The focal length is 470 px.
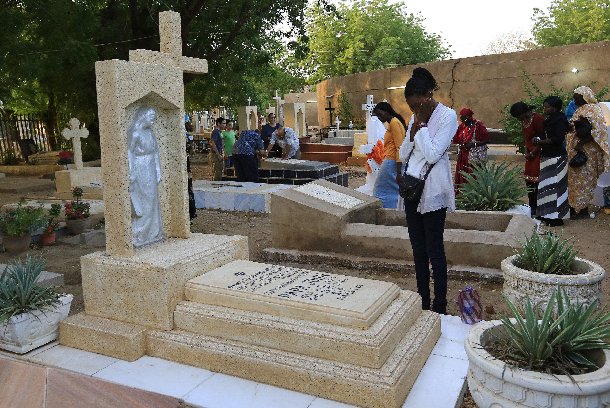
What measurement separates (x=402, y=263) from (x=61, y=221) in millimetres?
5734

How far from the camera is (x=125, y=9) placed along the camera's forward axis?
1250cm

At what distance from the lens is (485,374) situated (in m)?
2.03

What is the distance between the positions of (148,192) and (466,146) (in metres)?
4.89

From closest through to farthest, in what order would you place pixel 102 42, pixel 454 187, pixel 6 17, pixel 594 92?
pixel 454 187 < pixel 6 17 < pixel 102 42 < pixel 594 92

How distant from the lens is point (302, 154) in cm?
1648

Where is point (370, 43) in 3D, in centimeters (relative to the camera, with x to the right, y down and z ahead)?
(489, -1193, 3512)

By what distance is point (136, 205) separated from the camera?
11.4ft

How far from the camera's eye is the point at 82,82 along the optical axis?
41.6ft

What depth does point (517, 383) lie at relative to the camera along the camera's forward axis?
190 cm

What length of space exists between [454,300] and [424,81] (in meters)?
1.77

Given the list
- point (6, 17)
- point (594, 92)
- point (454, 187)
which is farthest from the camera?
point (594, 92)

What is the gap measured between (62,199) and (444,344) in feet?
27.8

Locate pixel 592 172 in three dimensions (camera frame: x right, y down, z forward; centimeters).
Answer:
(411, -45, 673)

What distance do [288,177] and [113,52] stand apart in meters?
5.87

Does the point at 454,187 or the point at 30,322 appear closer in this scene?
the point at 30,322

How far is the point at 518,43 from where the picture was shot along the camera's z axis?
39.8 metres

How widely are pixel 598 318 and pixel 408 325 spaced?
1.09 meters

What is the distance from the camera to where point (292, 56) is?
1564 inches

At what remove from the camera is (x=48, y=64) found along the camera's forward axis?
34.1ft

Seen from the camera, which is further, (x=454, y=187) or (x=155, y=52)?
(x=454, y=187)

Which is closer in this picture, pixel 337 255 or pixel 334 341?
pixel 334 341

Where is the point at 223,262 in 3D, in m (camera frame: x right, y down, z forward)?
(-0.63, 0.45, 3.62)
